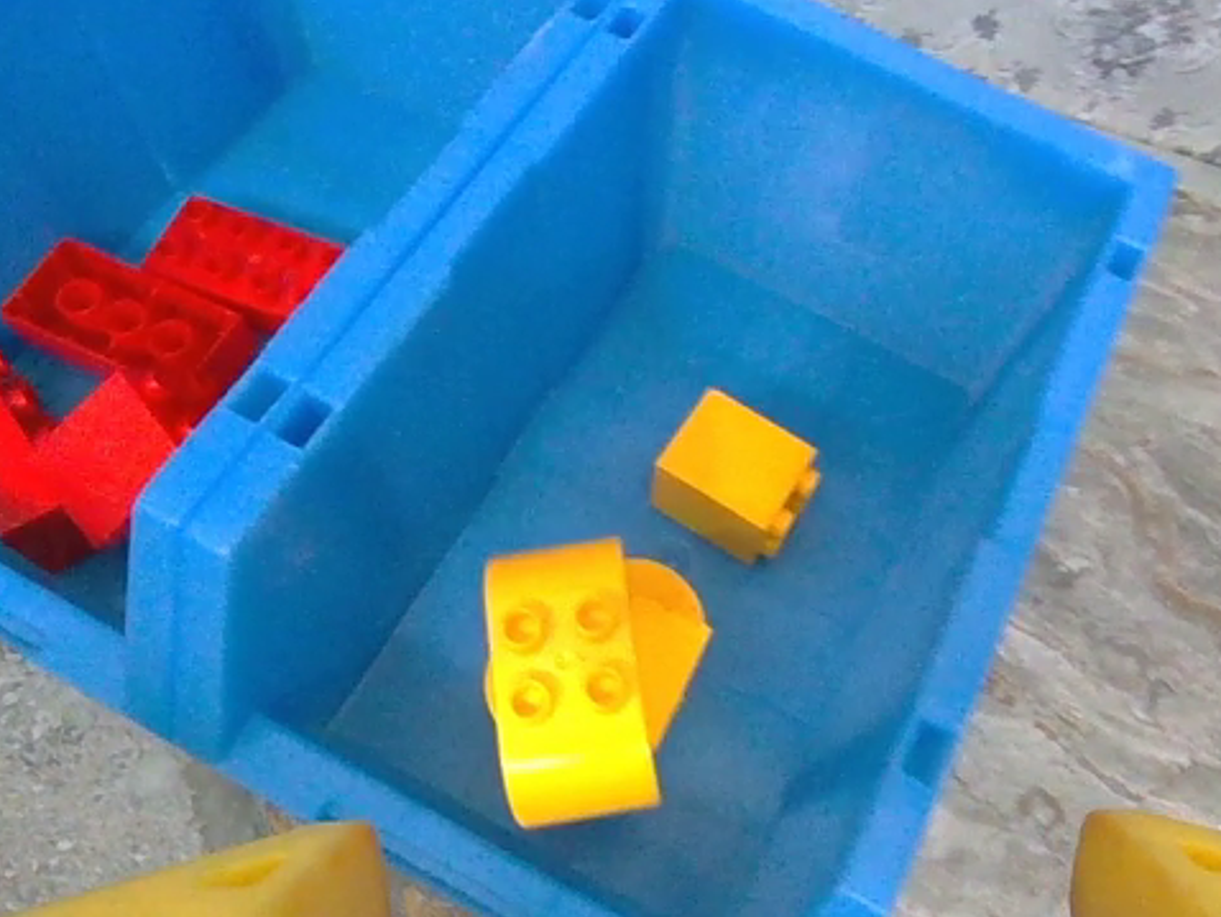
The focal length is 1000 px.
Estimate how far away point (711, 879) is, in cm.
28.0
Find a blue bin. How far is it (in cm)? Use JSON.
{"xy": [629, 180], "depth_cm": 30.2}
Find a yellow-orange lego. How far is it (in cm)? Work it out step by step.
Location: (736, 476)
Endpoints: (701, 532), (769, 422)
Span in the image = sqrt((769 - 701)**2 + (532 - 422)**2) = 129 px
Real span ~ 4.0 cm
Depth = focal length * real span / span in the image = 1000 * 4.0 / 129 = 31.0 cm
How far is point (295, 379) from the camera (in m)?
0.207
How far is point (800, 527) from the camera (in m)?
0.326
